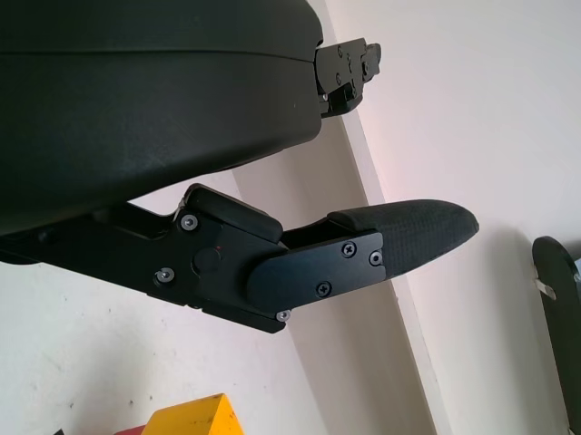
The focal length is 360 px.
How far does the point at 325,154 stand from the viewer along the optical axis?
549 millimetres

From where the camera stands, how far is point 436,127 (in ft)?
1.773

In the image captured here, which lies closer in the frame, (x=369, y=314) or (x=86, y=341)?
(x=86, y=341)

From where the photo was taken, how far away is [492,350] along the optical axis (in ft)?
2.123

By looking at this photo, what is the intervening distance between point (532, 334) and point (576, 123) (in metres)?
0.372

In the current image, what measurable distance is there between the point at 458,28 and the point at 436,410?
0.642 metres

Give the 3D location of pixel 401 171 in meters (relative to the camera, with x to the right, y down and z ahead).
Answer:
(0.176, -0.067, 0.558)

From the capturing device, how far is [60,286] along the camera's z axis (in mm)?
239

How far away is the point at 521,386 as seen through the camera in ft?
2.194

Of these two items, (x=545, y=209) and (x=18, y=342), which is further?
(x=545, y=209)

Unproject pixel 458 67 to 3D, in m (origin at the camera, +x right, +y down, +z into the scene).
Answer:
(0.249, -0.216, 0.519)

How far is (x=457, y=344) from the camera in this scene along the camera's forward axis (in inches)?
25.28

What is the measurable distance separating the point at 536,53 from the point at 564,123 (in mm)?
116

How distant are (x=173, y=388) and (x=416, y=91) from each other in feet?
1.625

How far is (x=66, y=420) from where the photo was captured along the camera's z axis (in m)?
0.218

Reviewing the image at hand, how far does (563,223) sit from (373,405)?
1.544 feet

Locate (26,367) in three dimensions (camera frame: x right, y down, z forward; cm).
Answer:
(-15.1, 8.8, 20.3)

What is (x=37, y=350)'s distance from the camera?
0.212m

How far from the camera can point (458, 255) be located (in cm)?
59.7

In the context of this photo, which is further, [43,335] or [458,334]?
[458,334]

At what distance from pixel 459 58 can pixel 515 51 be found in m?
0.082
